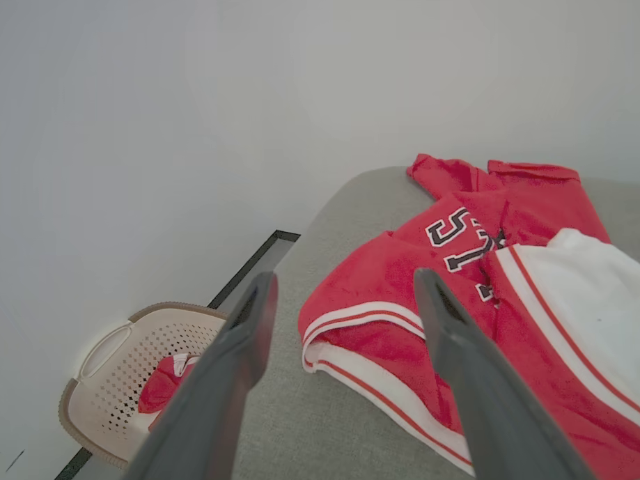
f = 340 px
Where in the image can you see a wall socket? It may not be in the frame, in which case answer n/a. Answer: n/a
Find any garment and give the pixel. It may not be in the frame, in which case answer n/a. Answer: column 497, row 302
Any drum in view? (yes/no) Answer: No
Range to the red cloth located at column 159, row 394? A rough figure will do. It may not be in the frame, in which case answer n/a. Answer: Approx. 70 cm
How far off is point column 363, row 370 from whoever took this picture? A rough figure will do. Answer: Approx. 23 cm
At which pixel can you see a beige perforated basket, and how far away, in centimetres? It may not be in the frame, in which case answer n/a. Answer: column 113, row 363, 65 cm
